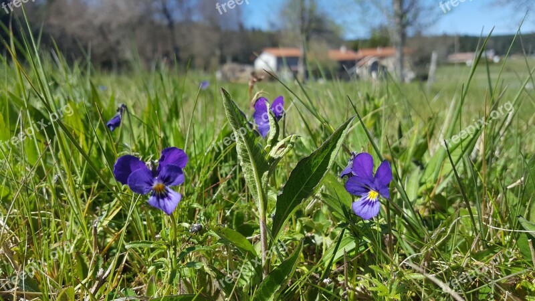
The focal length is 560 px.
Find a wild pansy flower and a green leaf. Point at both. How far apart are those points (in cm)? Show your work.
Wild pansy flower: pixel (154, 177), depth ≈ 22.4 cm
Green leaf: pixel (248, 152), depth ≈ 22.3 cm
Offset in the image plane ≈ 3.8 cm
Depth offset = 22.4 - 22.3 = 0.1 cm
Total distance = √(offset in the image plane² + depth offset²) = √(3.8² + 0.1²) = 3.8 cm
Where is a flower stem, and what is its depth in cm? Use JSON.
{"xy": [263, 244], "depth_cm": 22.9}
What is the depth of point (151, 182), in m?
0.22
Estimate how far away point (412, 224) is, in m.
0.26
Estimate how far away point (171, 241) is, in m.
0.24
